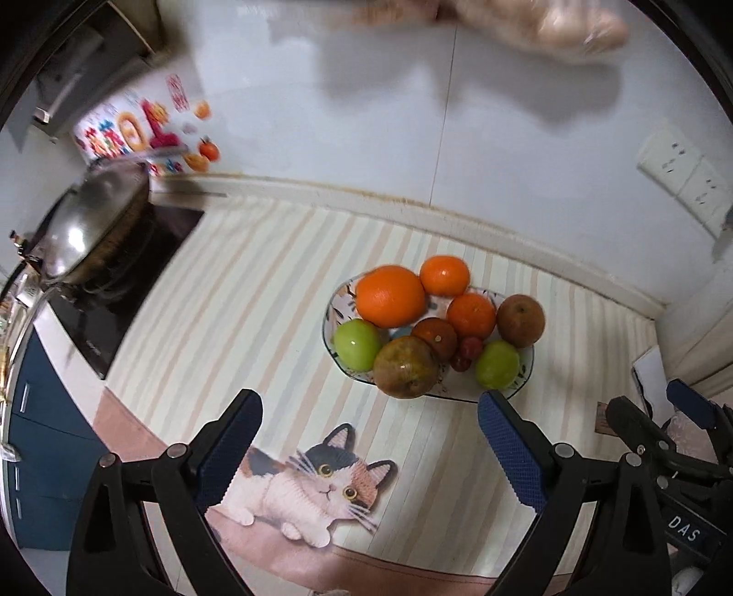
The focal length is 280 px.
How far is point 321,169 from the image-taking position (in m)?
0.43

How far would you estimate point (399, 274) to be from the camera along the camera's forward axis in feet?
1.05

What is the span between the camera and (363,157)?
38.2cm

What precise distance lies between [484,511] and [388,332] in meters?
0.27

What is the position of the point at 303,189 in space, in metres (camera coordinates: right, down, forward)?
(-0.115, -0.217, 0.461)

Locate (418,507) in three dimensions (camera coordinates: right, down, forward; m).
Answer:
(0.059, 0.229, 0.266)

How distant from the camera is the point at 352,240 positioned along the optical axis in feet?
1.47

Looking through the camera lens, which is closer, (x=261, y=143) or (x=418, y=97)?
(x=418, y=97)

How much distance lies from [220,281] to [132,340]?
0.21 m

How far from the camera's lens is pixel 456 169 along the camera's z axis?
0.35 meters

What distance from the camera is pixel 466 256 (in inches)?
17.02

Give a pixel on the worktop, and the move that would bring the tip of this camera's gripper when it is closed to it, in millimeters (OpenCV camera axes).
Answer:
(257, 294), offset (-168, -60, 273)

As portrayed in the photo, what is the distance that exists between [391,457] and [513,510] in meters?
0.18

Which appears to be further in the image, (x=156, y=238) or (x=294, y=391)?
(x=156, y=238)

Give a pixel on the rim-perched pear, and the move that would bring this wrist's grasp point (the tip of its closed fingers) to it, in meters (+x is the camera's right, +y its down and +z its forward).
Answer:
(406, 367), offset (0.036, 0.019, 0.131)

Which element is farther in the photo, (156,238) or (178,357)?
(156,238)

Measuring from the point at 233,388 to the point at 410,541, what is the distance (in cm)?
29.7

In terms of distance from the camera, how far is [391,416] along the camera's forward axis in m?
0.32

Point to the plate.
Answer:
(525,378)

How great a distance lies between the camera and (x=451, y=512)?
26.0 centimetres
